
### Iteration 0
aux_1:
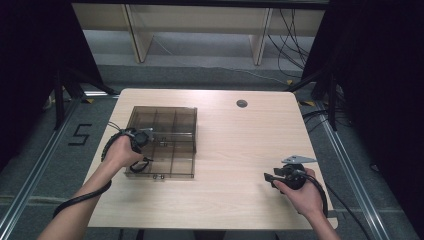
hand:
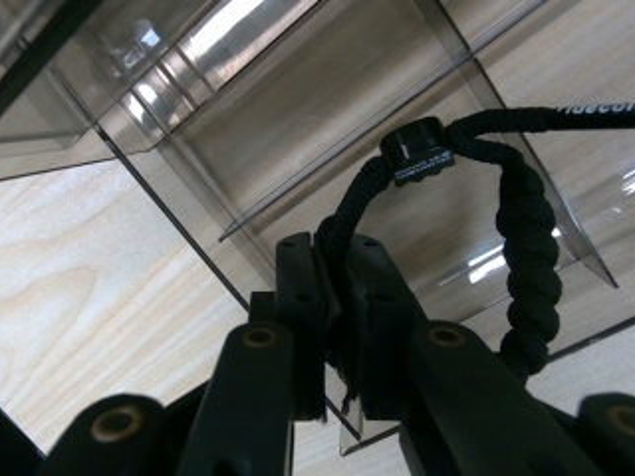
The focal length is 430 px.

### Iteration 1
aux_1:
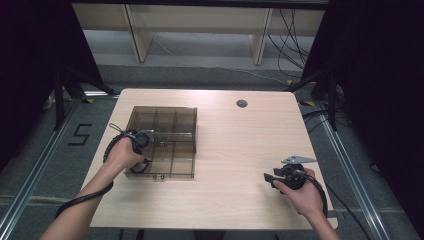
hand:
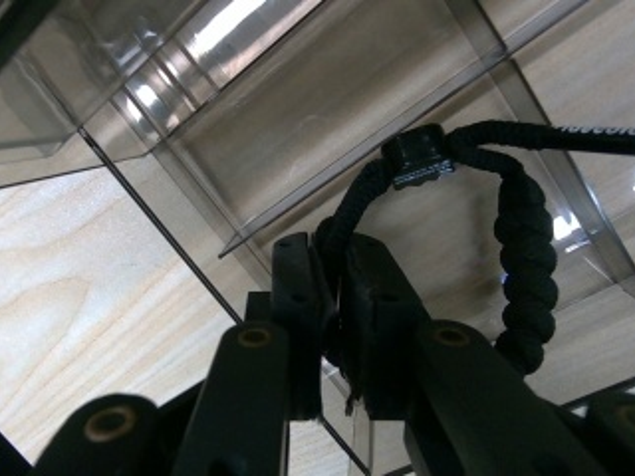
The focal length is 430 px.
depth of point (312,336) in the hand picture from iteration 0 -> 7.7 centimetres
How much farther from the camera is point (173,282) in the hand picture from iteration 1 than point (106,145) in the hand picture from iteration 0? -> 3.3 centimetres
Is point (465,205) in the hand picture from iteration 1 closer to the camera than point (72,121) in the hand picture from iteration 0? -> No
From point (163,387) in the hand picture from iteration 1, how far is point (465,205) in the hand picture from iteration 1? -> 11.2 centimetres
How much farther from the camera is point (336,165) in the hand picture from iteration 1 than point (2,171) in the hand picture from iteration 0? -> 3.9 centimetres
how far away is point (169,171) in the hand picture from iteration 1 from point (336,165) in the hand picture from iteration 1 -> 4.6 centimetres
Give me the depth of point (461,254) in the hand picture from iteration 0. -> 12.6 centimetres
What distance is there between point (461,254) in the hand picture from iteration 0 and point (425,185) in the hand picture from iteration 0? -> 2.3 centimetres
